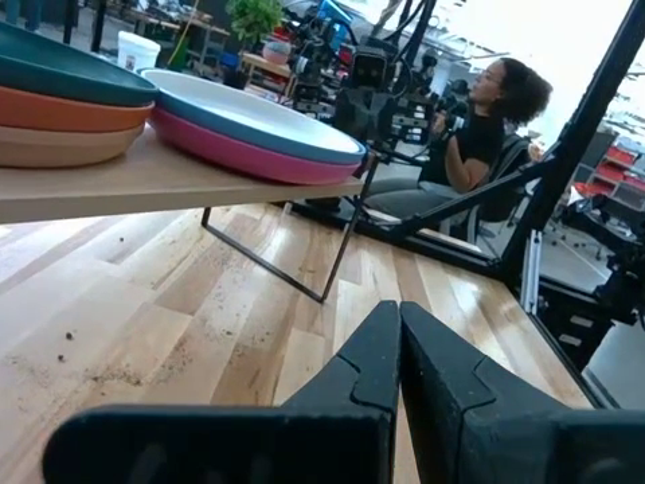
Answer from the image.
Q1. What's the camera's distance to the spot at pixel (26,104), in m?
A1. About 0.19 metres.

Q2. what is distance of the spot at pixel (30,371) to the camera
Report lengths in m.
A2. About 0.30 metres.

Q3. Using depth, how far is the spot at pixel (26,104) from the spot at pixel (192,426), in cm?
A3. About 21 centimetres.

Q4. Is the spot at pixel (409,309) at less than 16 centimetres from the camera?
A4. Yes.

